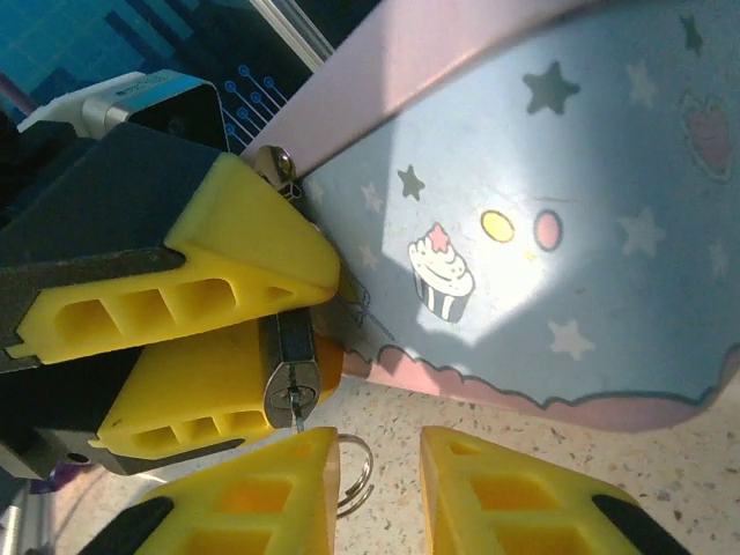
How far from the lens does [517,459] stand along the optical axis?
0.074 metres

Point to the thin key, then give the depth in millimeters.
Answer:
(297, 414), 109 millimeters

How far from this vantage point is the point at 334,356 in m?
0.127

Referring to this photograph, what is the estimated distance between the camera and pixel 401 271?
9.3 cm

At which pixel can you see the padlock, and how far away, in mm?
(288, 368), 97 mm

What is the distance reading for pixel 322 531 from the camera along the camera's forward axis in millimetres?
74

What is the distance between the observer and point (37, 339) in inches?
3.34

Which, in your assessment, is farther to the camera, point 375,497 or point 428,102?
point 375,497

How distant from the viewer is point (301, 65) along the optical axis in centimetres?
78.1

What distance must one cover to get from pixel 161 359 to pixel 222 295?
4.6 cm

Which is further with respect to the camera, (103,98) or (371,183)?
(103,98)

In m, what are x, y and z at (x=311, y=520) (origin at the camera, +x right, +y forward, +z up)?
(-0.008, 0.063, -0.033)

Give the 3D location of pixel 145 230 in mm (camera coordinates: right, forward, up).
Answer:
(-42, 83, 9)

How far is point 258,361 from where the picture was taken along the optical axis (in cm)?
12.7

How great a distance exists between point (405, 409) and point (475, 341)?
143 mm

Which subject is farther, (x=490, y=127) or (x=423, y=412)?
(x=423, y=412)

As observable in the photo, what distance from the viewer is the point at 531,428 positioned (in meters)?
0.170

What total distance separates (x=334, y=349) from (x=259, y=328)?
28mm

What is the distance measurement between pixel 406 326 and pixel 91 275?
2.43 inches
